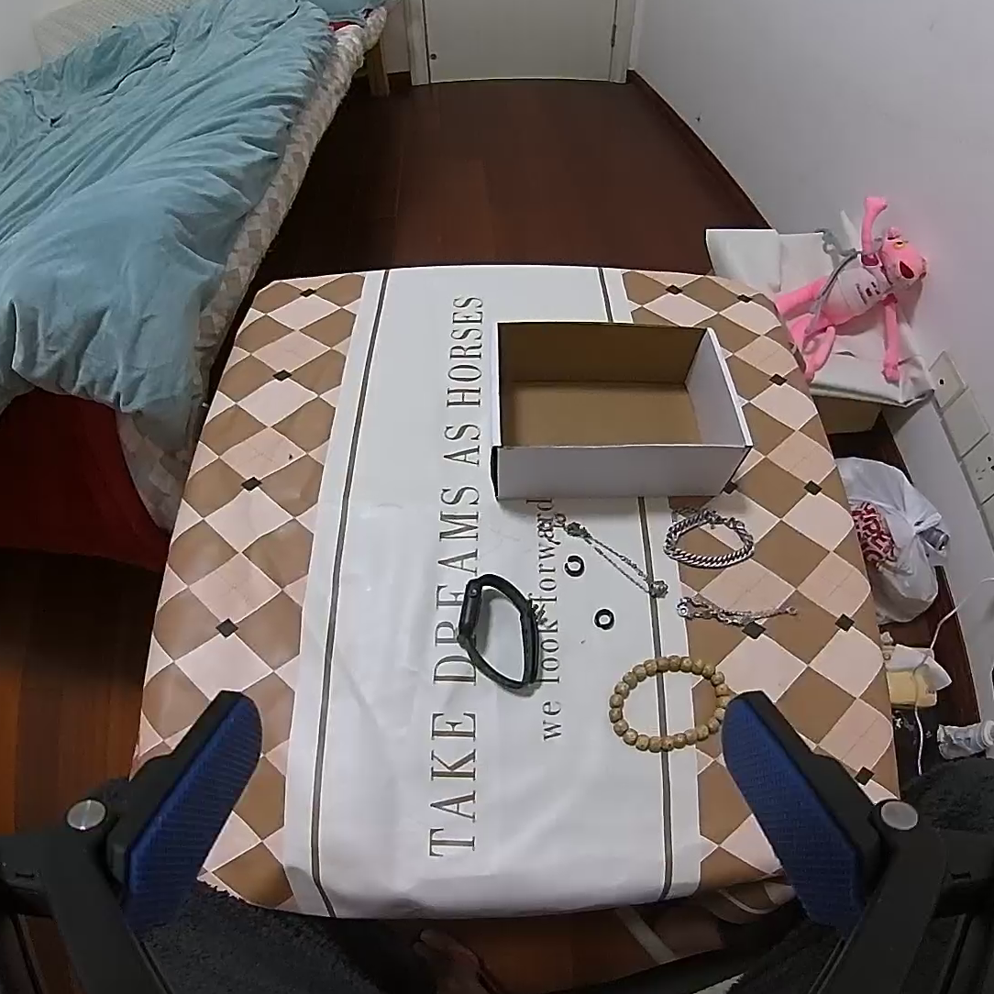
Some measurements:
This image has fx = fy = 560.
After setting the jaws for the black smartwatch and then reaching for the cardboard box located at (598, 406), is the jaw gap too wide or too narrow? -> Too narrow.
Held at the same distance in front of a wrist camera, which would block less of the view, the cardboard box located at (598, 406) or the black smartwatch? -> The black smartwatch.
